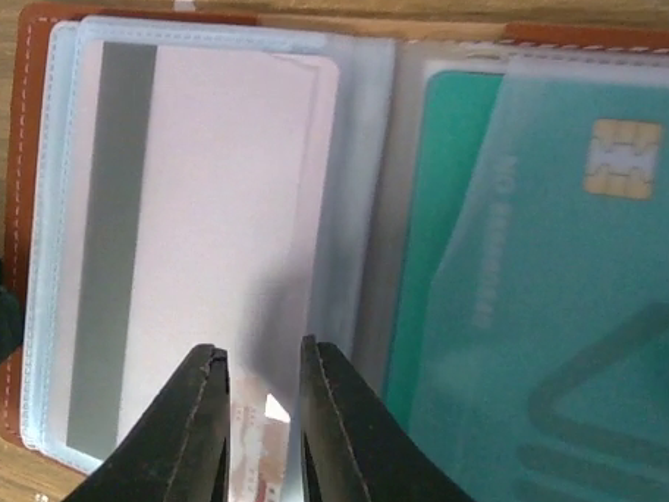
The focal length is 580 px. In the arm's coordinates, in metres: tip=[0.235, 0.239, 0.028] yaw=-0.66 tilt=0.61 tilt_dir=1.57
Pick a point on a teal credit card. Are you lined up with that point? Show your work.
Teal credit card: pixel (564, 306)
Spot straight below the gripper: (279, 365)
Offset right in the image ~ 0.045 m
Offset up in the image ~ 0.014 m
Image right, in the arm's axes = (cos(yaw), sin(yaw)) = (cos(-0.66), sin(-0.66)) = (0.790, -0.613)
Image up, in the arm's axes = (-sin(yaw), cos(yaw)) = (0.613, 0.790)
Move = offset right * image right + offset up * image up = 0.045 * (0.790, -0.613) + 0.014 * (0.613, 0.790) = (0.044, -0.017) m
Goal = tip + move = (0.235, 0.239) + (0.044, -0.017) = (0.279, 0.222) m
Length of the move = sqrt(0.044**2 + (-0.017)**2) = 0.047 m
Lined up (within 0.02 m)? 0.047 >= 0.02, so no
